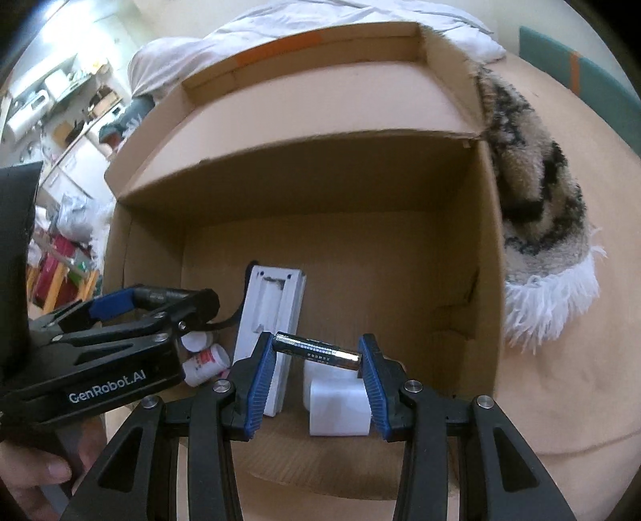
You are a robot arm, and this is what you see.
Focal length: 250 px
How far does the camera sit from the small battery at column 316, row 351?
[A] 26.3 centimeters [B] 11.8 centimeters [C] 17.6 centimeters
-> [B] 11.8 centimeters
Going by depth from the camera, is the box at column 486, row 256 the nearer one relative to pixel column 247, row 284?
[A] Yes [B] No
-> [A] Yes
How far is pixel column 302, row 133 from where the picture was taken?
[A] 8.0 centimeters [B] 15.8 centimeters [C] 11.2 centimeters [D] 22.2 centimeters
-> [C] 11.2 centimeters
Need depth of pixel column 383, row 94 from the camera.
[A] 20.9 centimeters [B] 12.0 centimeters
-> [B] 12.0 centimeters
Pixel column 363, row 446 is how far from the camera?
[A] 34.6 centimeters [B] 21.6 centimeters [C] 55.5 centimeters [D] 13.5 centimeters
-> [D] 13.5 centimeters
